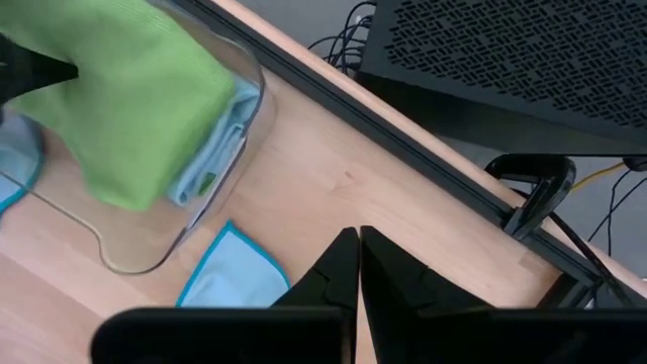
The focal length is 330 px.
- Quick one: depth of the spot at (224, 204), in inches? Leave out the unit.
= 12.4
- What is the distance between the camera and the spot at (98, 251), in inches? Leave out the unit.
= 12.8
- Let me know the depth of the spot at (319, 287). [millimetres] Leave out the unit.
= 65
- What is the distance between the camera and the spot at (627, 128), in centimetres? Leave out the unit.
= 56.7
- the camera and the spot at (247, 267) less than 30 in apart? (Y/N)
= Y
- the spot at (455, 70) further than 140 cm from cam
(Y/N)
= N
